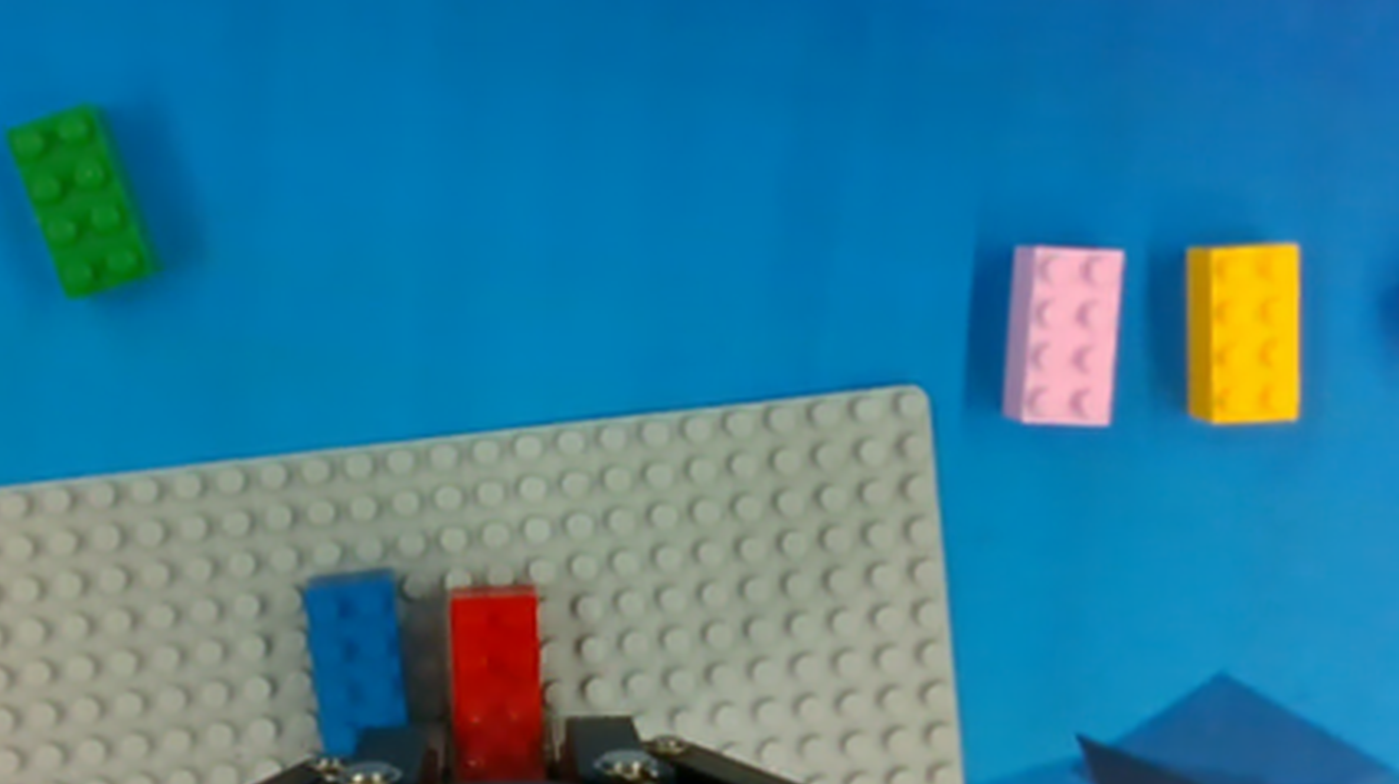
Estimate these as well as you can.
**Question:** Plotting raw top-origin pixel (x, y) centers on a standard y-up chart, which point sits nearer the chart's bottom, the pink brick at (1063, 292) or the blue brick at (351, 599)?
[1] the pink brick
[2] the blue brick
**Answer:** 1

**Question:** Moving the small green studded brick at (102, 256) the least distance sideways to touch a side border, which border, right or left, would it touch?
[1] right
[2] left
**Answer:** 2

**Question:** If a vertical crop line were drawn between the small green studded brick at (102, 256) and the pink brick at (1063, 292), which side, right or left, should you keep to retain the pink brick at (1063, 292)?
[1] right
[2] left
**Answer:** 1

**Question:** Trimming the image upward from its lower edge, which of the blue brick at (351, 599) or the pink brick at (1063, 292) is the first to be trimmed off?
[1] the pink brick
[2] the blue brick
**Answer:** 2

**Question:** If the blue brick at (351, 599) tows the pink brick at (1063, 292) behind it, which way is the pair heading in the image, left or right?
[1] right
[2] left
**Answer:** 2

